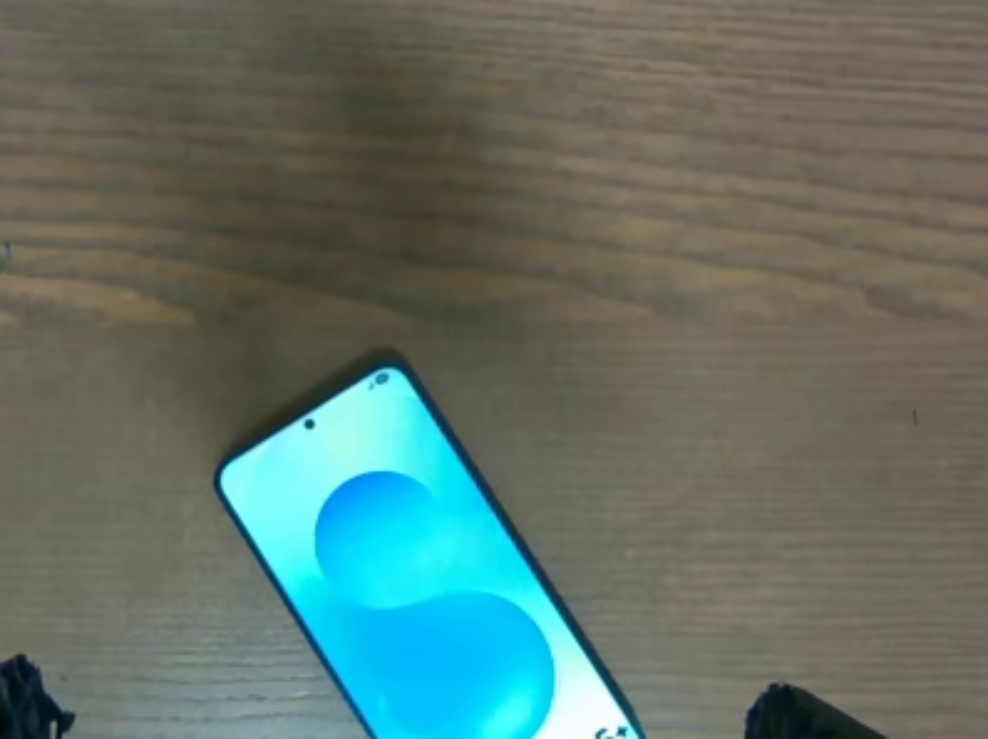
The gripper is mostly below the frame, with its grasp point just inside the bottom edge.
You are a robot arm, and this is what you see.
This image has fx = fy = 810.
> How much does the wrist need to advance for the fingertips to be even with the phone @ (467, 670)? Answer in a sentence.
The fingertips would draw even with the phone @ (467, 670) after a forward move of 13.0 centimetres.
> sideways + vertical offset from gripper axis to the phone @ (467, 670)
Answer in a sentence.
The in-plane displacement from the gripper axis to the phone @ (467, 670) amounts to 2.3 centimetres right and 10.6 centimetres down.
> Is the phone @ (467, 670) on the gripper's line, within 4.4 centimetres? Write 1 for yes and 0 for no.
0
